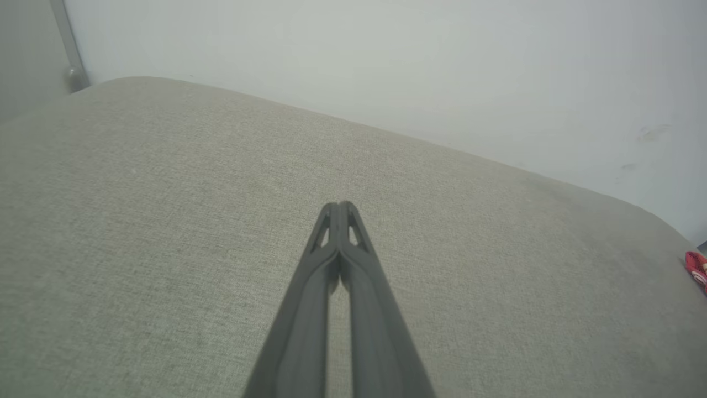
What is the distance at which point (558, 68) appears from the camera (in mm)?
567

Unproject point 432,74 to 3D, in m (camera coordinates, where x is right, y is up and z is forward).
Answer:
(0.177, 0.251, 0.594)

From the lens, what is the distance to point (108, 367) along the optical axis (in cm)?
14.5

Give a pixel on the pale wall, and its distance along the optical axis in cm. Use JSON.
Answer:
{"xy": [386, 67], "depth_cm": 59.3}

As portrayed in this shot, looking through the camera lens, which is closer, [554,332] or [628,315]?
[554,332]

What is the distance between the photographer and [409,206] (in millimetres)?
309

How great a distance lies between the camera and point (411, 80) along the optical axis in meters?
0.606

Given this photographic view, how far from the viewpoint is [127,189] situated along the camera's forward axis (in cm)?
23.8

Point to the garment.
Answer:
[697, 270]

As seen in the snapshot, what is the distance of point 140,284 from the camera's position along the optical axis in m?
0.180

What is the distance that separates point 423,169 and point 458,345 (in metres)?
0.235

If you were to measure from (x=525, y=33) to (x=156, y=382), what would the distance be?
73.5 centimetres

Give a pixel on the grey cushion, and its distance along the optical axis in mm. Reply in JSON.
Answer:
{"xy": [137, 193], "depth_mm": 236}

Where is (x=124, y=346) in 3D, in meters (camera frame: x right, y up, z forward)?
(-0.136, -0.095, 0.154)

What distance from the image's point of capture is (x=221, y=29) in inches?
22.61

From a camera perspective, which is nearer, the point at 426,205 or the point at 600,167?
the point at 426,205

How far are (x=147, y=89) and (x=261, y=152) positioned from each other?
9.40 inches

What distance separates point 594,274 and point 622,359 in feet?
0.318

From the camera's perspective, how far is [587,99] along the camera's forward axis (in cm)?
59.7

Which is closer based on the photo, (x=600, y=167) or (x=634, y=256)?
(x=634, y=256)
